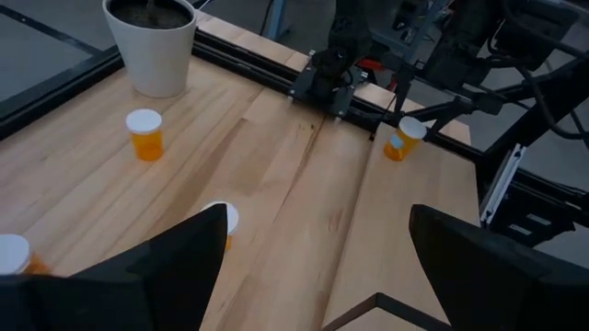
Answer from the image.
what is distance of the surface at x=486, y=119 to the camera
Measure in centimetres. It's roughly 237.2 cm from the lens.
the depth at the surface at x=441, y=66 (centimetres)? The surface at x=441, y=66 sits about 41.3 cm away.
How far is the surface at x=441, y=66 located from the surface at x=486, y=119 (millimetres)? 2376 mm or so.
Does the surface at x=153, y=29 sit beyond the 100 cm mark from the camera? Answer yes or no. No
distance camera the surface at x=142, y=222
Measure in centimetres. Depth: 38.7 cm.
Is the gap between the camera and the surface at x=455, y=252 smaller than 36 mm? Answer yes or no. No
